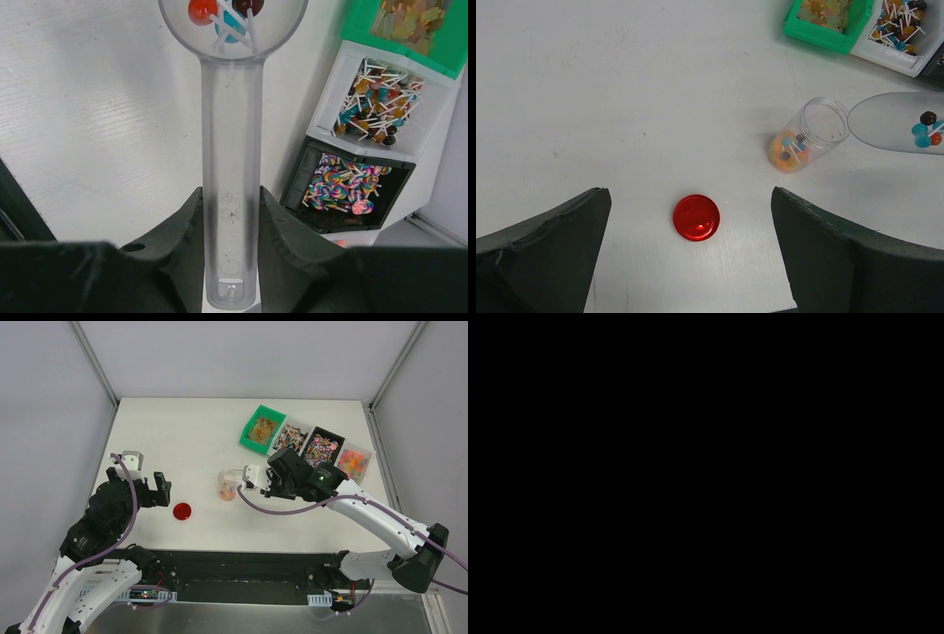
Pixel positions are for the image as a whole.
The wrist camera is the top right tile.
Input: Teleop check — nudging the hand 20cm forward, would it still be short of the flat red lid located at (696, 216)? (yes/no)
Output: No
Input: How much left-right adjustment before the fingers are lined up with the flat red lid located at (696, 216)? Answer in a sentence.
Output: That's 0.8cm right.
